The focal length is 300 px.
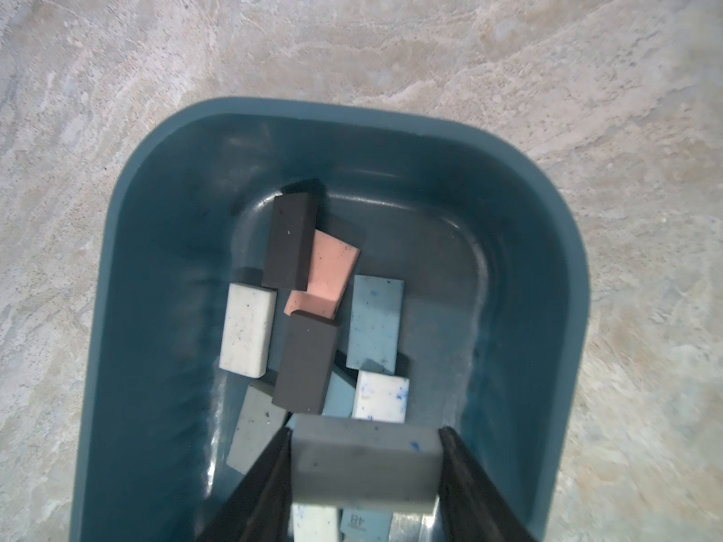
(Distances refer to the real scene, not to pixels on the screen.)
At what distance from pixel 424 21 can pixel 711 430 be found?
0.228 metres

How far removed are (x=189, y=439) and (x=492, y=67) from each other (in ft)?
0.781

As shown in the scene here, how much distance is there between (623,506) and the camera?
5.68 inches

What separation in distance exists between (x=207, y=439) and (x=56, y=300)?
0.137 m

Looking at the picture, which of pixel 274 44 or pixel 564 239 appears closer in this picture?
pixel 564 239

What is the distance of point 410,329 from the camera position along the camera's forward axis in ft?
0.516

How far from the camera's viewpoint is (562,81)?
0.471 ft

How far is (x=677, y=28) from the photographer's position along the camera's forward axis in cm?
13.4

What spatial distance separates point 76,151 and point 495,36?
10.01 inches

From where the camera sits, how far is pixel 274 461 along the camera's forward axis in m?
0.078

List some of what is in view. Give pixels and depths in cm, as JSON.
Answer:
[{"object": "grey eraser", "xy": [366, 469], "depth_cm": 8.6}, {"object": "box", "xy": [109, 281], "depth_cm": 11.5}]

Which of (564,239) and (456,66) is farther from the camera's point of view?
(456,66)

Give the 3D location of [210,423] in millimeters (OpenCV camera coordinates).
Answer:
(-86, 81, 175)

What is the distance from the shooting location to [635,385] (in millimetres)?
142

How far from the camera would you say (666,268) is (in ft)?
0.453

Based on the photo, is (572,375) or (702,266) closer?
(572,375)

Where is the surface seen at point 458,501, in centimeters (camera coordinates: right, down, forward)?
(2.4, 5.2, 7.3)

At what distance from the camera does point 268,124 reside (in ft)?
0.364
